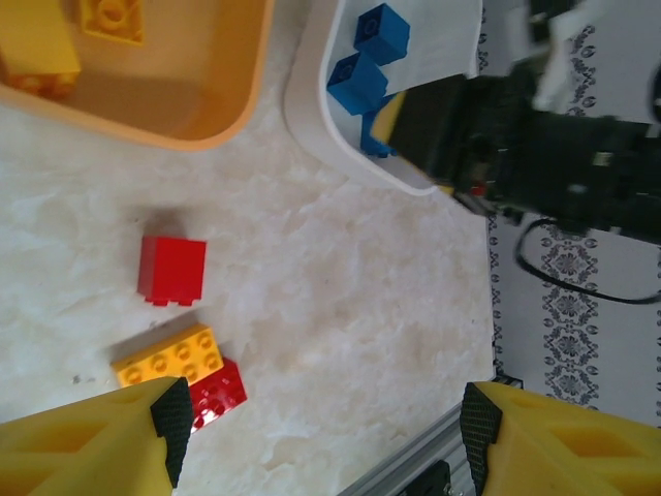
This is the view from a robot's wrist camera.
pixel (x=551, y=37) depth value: 222 mm.
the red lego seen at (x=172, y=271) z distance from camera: 249 mm.
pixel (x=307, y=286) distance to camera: 356 mm.
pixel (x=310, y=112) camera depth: 287 mm.
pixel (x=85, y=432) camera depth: 70 mm.
